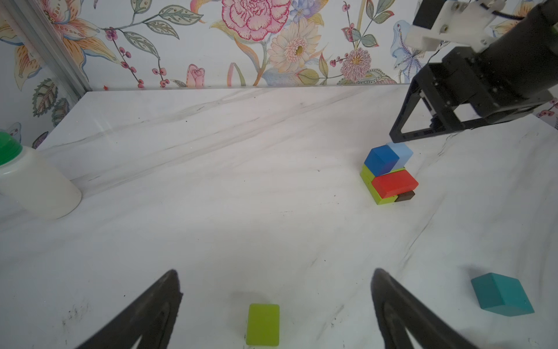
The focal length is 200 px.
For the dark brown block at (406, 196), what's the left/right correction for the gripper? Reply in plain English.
Lining my fingers up with the dark brown block at (406, 196) takes a sideways move of 20.6 centimetres right.

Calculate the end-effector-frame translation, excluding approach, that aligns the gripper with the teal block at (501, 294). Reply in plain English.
For the TCP to aim directly at the teal block at (501, 294), the required in-plane correction is 24.3 centimetres right and 11.9 centimetres down.

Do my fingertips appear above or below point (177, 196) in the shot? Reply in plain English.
The fingertips appear below point (177, 196) in the shot.

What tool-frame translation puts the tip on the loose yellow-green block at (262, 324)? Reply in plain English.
The displacement from the fingertips to the loose yellow-green block at (262, 324) in the end-effector frame is 1.1 centimetres left, 11.5 centimetres down and 4.2 centimetres forward.

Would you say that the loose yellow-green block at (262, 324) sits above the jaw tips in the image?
No.

